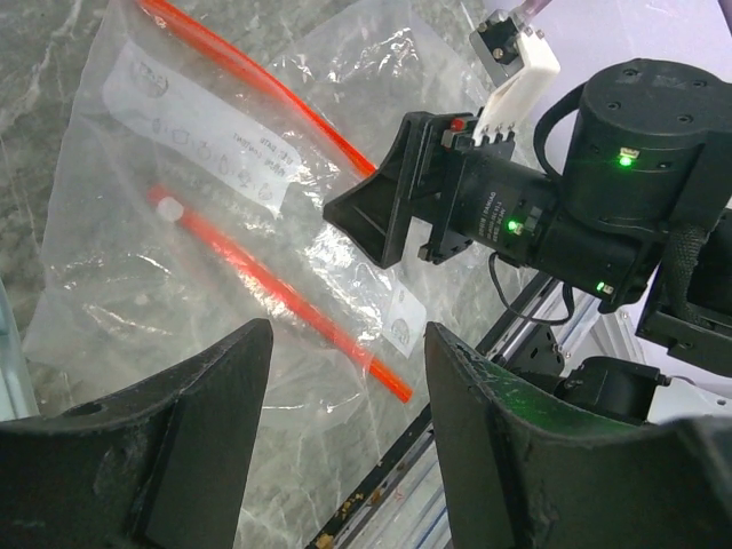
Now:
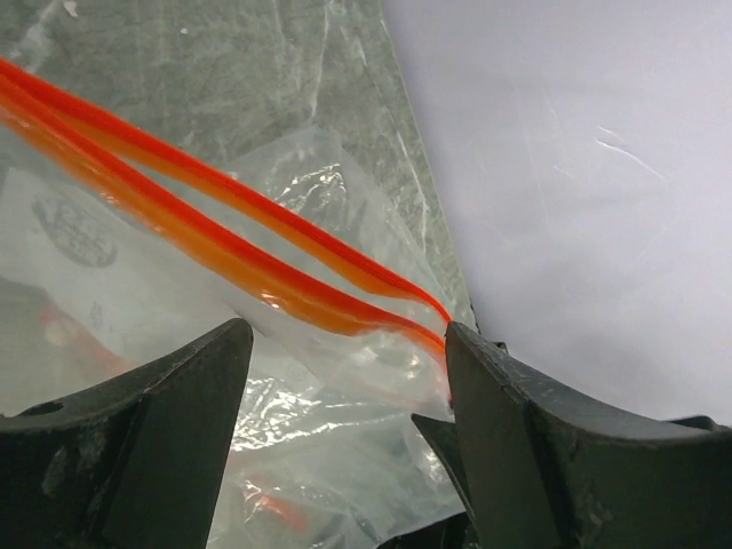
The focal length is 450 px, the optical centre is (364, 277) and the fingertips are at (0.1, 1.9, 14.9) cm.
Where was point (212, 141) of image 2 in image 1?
[276, 23]
